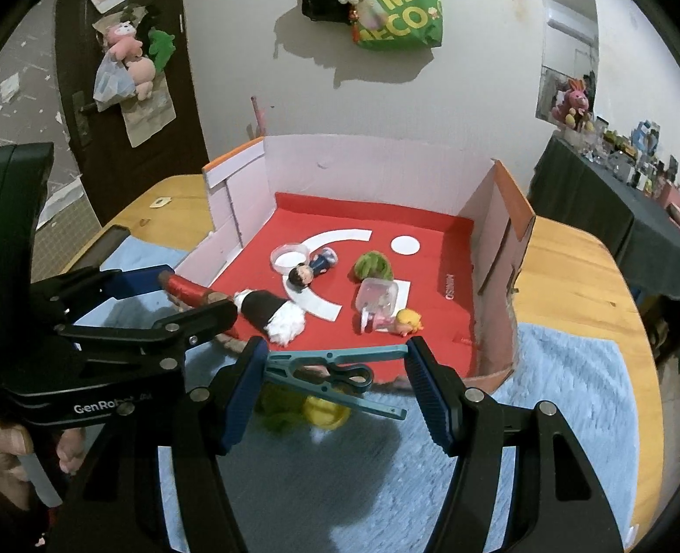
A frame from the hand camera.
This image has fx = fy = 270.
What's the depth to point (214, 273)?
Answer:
26.6cm
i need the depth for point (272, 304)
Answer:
20.8cm
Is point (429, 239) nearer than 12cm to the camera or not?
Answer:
no
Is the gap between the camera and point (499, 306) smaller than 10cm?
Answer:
no
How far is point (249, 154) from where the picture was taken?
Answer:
27.4cm
